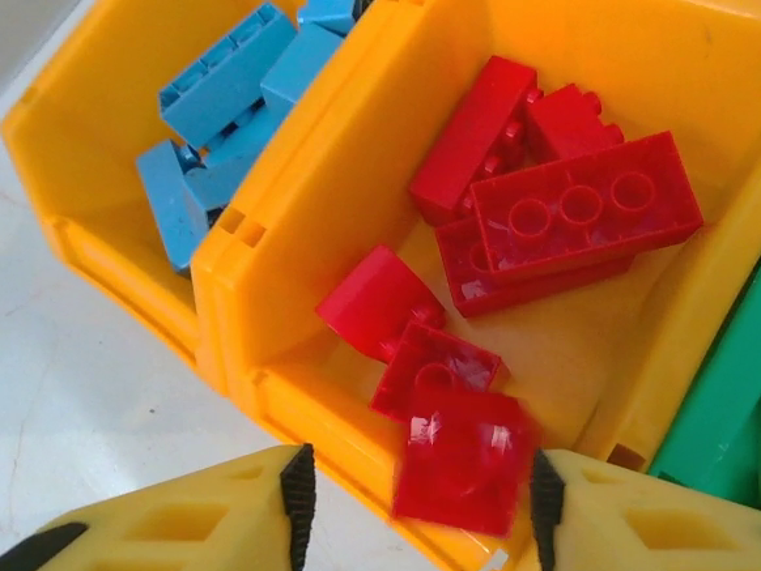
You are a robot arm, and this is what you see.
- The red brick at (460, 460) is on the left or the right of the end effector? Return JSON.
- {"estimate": "right"}
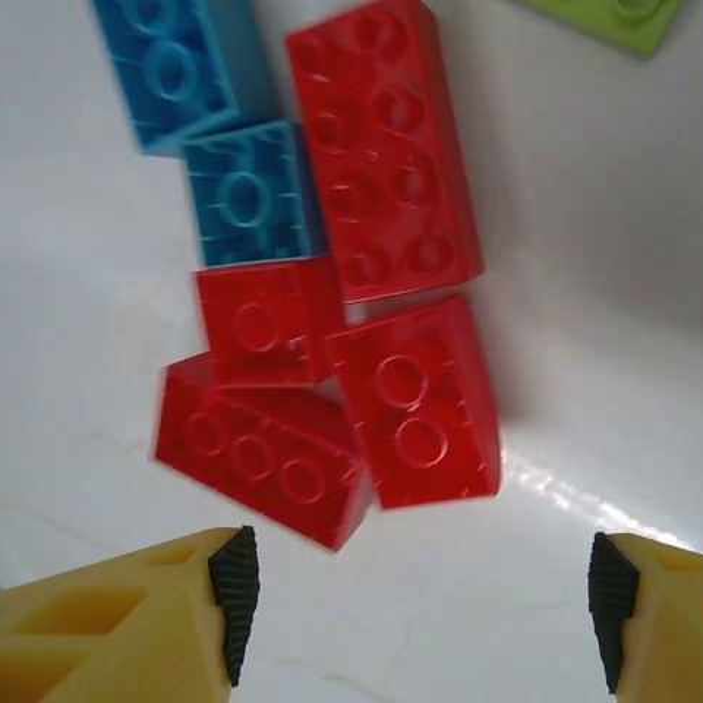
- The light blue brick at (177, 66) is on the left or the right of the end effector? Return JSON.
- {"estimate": "left"}
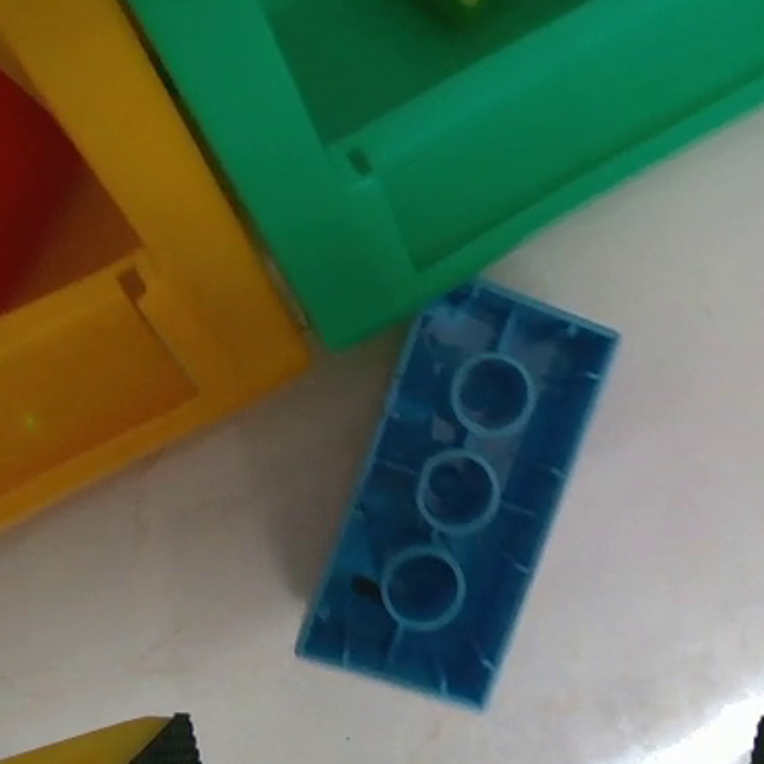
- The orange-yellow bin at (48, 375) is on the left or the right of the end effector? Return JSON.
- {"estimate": "left"}
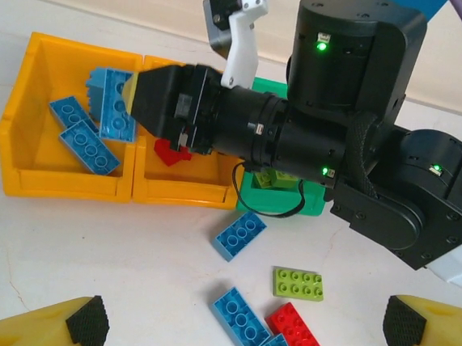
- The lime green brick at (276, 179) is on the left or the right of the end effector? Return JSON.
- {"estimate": "right"}
